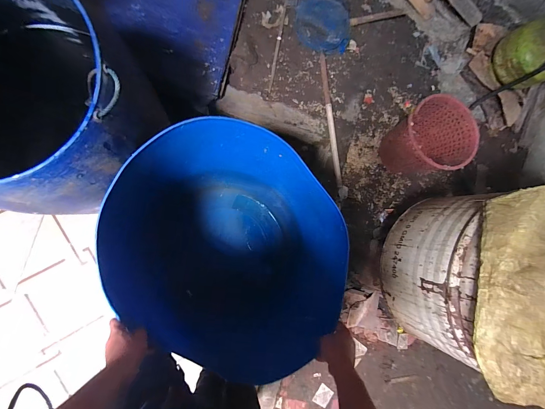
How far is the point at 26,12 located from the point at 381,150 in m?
1.259

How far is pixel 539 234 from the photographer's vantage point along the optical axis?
0.613 metres

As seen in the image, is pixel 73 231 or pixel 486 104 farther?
pixel 486 104

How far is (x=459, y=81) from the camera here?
1.295 meters

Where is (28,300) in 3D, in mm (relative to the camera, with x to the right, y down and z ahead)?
(-1010, 396, 1071)

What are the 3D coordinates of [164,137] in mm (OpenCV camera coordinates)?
(-263, -162, 650)

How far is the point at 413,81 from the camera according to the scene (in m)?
1.316

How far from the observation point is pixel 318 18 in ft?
3.911

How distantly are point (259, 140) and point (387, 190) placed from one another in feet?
2.511

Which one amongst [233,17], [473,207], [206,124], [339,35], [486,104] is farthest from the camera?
[486,104]

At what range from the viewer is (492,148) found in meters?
1.400

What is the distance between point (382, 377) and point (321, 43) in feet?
5.063

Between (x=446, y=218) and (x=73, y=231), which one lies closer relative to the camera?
(x=446, y=218)

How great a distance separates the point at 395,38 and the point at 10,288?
1.990m

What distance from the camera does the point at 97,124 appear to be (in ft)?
1.599

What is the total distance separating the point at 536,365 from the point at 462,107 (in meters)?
0.900

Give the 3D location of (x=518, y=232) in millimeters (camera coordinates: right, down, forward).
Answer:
(561, 65, 610)

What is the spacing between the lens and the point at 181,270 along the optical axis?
1145mm

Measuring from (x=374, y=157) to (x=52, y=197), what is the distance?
1.179 m

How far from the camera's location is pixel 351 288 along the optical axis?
118.6cm

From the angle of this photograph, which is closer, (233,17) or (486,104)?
(233,17)

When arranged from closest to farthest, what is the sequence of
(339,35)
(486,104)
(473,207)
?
1. (473,207)
2. (339,35)
3. (486,104)

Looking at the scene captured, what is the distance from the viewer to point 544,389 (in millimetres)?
570
